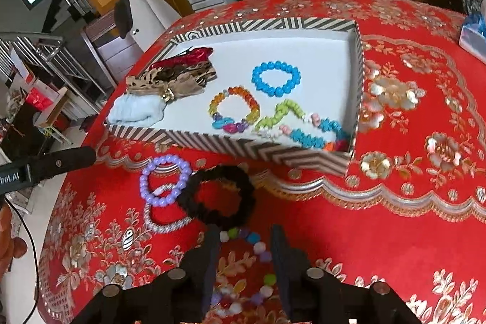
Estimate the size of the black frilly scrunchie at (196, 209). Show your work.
Actual size ≈ 5.8 cm
Edge pixels: (205, 223), (232, 165)
Size in pixels = √((232 − 205)² + (223 − 165)²) = 64 px
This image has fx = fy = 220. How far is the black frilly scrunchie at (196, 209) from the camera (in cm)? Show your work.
Distance = focal length × actual size / size in pixels = 220 × 5.8 / 64 = 19.9 cm
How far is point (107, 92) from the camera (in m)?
1.841
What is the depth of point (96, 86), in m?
1.765
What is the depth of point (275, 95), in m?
0.235
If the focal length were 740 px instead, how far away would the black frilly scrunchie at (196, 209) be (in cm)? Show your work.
Distance = focal length × actual size / size in pixels = 740 × 5.8 / 64 = 67.1 cm
